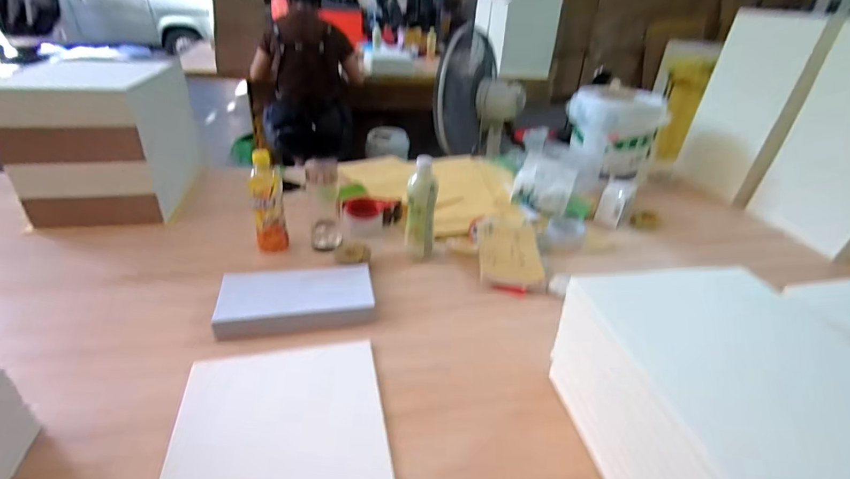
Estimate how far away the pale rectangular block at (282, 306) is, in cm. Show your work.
Edges: (214, 308), (373, 290)
True size ≈ 27.6 cm
Apparent size = √((373 − 214)² + (308 − 290)²) = 160 px
Focal length ≈ 420 px
Distance from the camera = focal length × true size ÷ apparent size = 420 × 27.6 ÷ 160 = 72.5 cm
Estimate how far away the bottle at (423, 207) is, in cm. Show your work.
Edges: (424, 154), (419, 260)
True size ≈ 21.4 cm
Apparent size = √((424 − 419)² + (260 − 154)²) = 106 px
Distance from the camera = focal length × true size ÷ apparent size = 420 × 21.4 ÷ 106 = 84.8 cm
